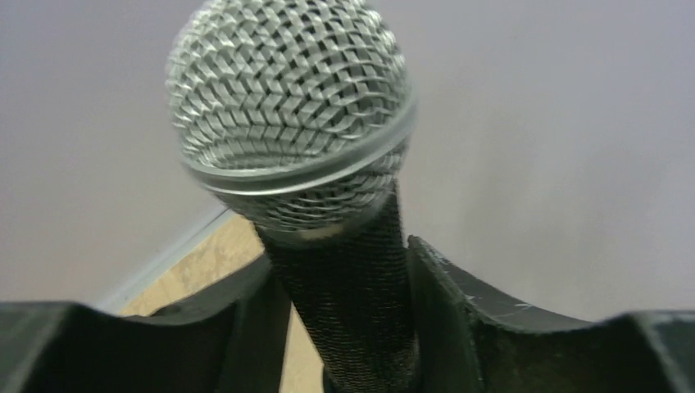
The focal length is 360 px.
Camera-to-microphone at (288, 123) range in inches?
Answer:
2.5 inches
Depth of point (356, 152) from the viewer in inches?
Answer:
2.6 inches
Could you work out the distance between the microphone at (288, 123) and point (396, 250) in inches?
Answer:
1.8 inches
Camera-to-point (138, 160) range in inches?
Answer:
18.7 inches
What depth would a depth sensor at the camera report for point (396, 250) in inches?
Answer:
3.6 inches
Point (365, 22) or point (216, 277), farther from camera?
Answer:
point (216, 277)
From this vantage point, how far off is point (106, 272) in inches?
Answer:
20.6 inches
